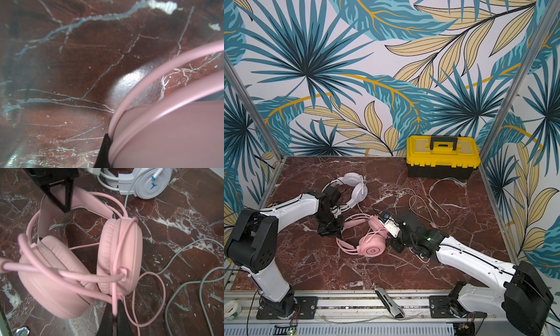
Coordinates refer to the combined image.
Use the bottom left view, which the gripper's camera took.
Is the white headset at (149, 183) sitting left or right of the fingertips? Right
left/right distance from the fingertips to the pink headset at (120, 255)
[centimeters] Right 0.8 cm
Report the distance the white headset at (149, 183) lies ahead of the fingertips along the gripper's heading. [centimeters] Roughly 20.5 cm
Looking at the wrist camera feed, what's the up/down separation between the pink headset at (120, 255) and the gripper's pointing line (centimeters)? Up 3.8 cm
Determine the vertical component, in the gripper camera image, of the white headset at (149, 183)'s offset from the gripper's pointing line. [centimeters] Up 11.8 cm
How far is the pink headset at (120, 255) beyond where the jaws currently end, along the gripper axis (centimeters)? Roughly 2.6 cm
